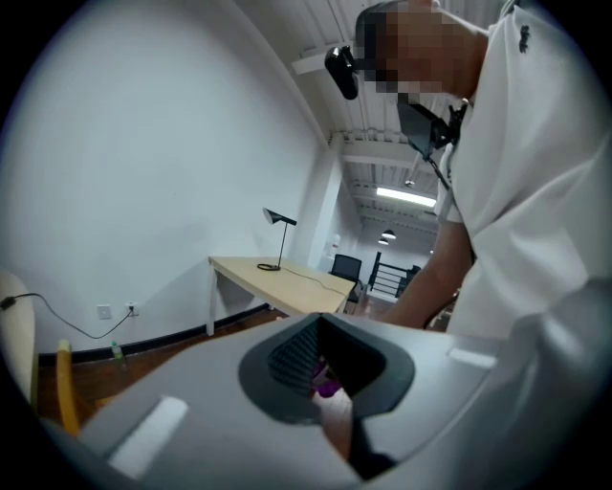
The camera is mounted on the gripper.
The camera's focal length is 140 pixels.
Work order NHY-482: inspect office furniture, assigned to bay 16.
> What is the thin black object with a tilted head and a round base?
A desk lamp
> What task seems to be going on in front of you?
Handling a small purple item
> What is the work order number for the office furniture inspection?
The work order number is NHY-482.
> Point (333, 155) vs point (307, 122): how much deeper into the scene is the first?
The depth offset of point (333, 155) relative to point (307, 122) is 1.6 feet.
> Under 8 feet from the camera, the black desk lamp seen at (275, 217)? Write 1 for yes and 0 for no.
1
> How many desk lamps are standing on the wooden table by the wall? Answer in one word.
One
